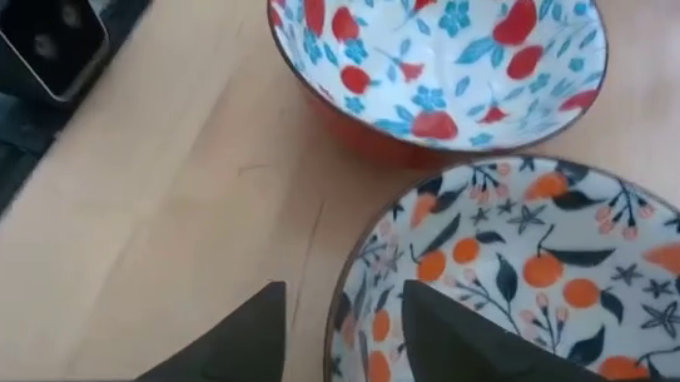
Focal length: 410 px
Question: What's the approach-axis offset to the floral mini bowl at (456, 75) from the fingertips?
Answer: Around 10.5 cm.

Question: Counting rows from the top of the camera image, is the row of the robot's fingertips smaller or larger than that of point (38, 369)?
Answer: Smaller.

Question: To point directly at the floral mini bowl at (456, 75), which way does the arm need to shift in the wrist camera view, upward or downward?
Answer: Up.

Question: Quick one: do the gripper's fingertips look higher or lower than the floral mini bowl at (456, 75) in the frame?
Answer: Lower.

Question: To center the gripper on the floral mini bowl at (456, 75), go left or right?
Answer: Right.

